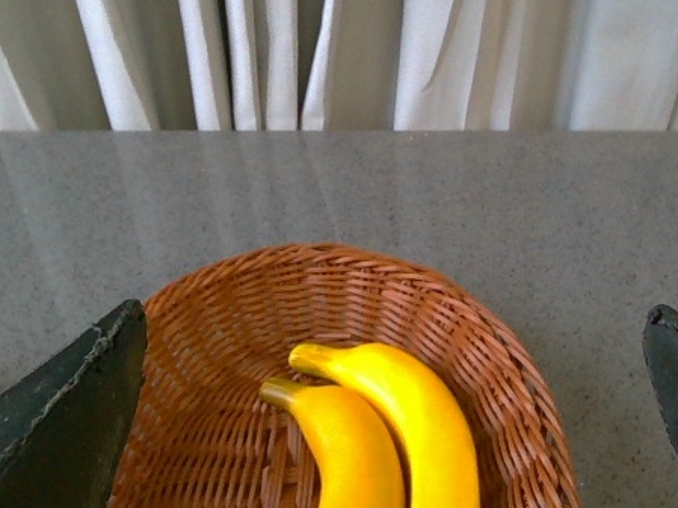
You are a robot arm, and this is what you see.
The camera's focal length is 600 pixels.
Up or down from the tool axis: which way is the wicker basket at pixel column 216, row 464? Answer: down
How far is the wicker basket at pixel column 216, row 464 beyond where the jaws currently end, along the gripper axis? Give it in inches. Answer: about 5.1 in
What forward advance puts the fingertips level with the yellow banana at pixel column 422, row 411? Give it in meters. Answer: about 0.130 m
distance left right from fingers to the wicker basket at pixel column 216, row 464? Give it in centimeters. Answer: left: 7.9 cm
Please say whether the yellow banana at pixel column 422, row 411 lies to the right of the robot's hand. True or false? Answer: true
